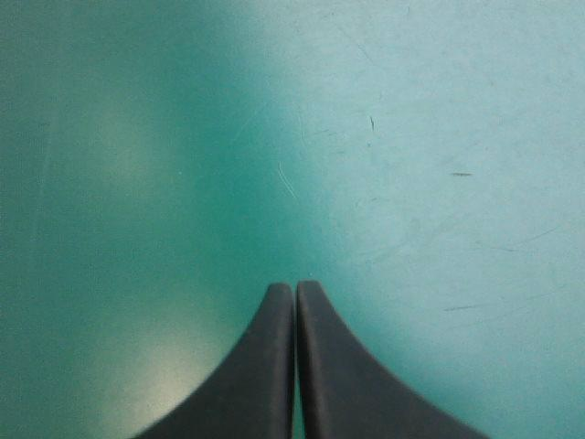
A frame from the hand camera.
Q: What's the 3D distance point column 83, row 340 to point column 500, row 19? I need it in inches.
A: It's about 11.0 inches.
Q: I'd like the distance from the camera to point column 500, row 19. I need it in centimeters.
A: Approximately 24.8 centimeters.
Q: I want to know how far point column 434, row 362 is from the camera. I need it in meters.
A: Estimated at 0.208 meters.
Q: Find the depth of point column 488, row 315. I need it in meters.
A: I'd estimate 0.210 meters.
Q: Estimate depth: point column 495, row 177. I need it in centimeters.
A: 22.6 centimeters from the camera.
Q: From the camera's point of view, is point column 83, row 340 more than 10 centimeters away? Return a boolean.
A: true
